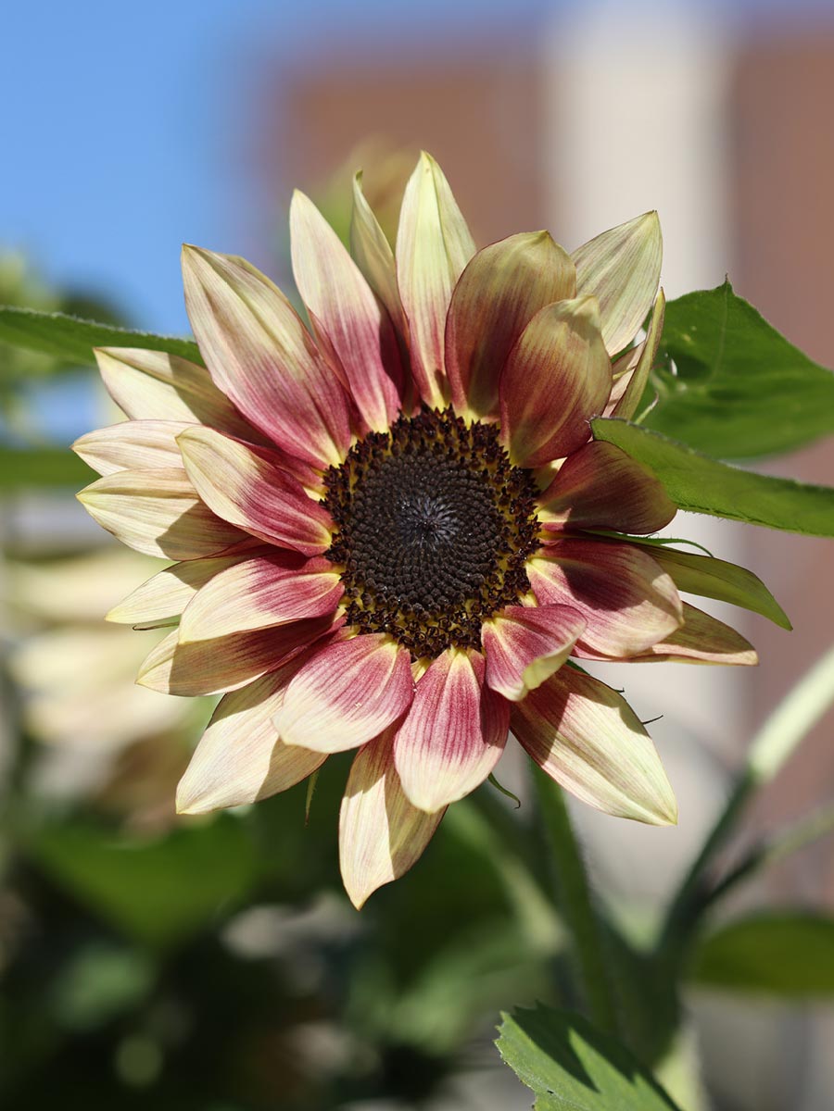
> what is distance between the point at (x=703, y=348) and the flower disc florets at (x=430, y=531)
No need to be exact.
Approximately 0.06 meters.
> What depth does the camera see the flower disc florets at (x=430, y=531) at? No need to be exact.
Roughly 0.35 meters.
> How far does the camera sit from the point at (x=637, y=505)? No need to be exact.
Somewhere near 0.30 meters.
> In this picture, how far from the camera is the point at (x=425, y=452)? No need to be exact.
Maybe 0.35 meters.
